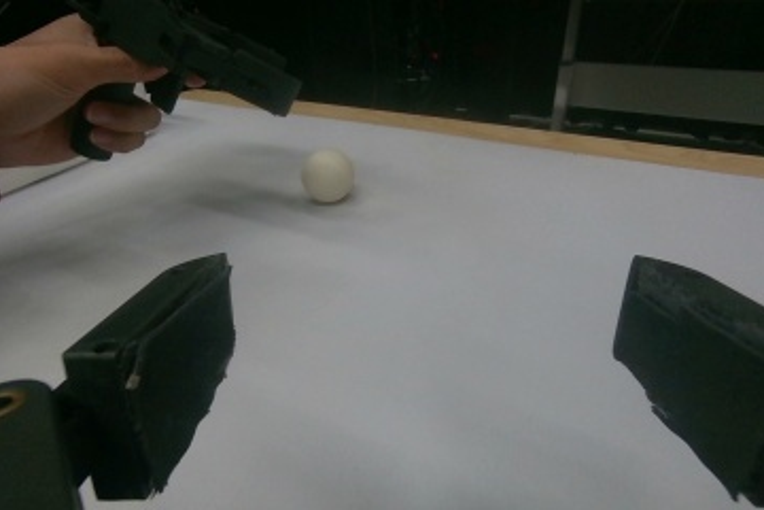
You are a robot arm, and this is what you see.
(1) At what distance from the camera does the ball near x=327, y=175 appear (inches)? Digits only.
Solution: 12.9
(2) Would a 2 inches slot accommodate the ball near x=327, y=175 widthwise? (yes/no)
Solution: Yes.
